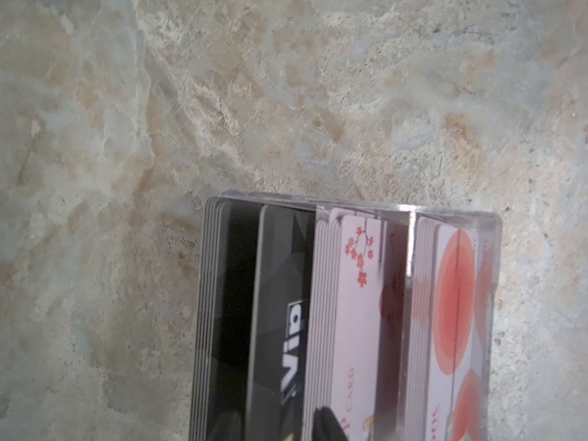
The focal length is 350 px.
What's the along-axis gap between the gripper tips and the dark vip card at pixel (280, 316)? Estimated 1.8 centimetres.
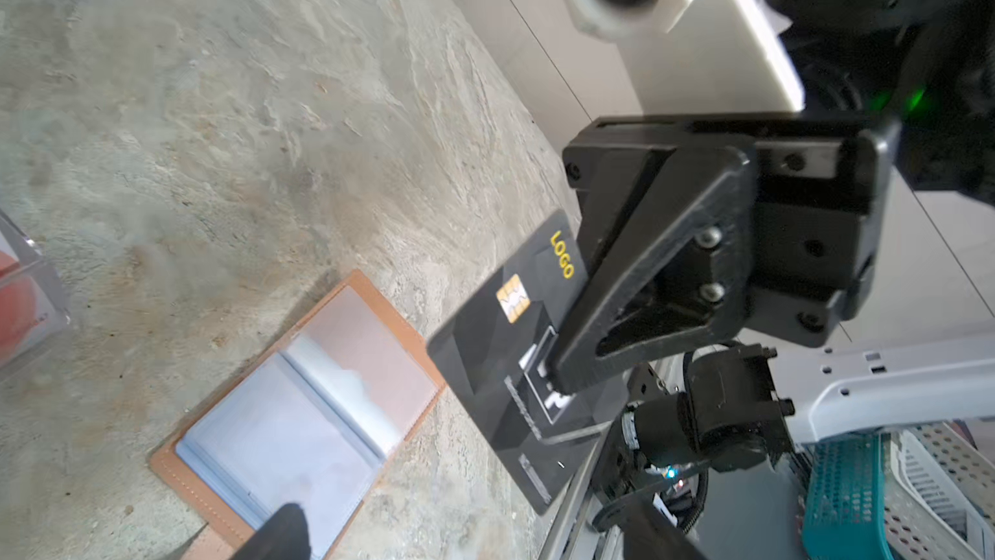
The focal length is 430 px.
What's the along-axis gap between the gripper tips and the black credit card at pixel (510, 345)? Estimated 3.8 centimetres.
